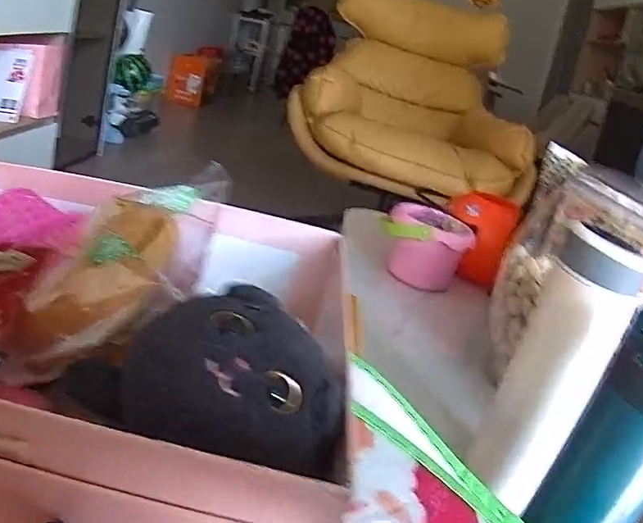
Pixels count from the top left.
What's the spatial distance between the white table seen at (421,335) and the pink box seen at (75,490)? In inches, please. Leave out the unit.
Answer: 23.6
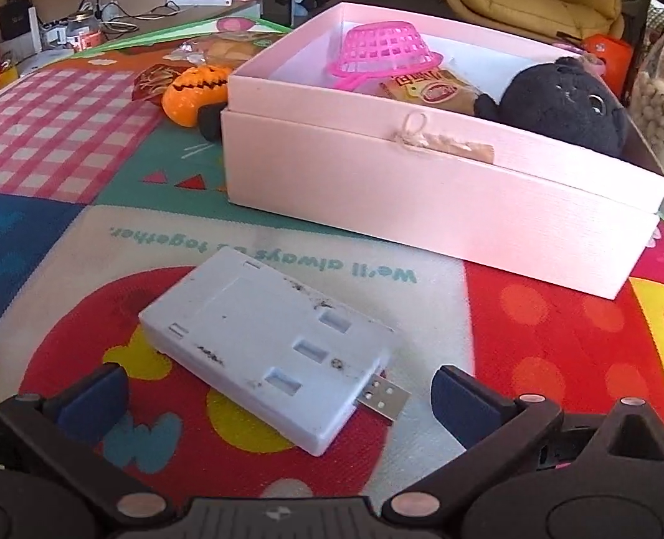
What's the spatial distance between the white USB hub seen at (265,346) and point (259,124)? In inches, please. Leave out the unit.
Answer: 4.1
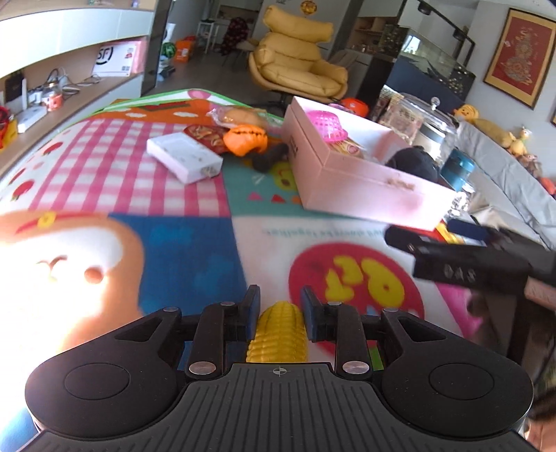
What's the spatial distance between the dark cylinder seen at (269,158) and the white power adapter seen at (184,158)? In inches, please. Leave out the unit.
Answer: 3.8
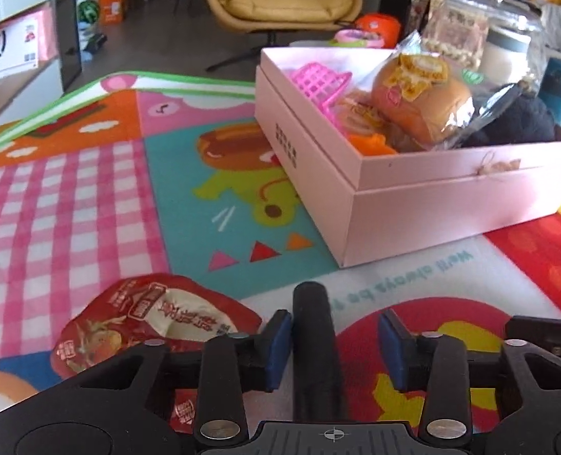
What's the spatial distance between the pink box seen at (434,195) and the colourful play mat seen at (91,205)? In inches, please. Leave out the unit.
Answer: 8.5
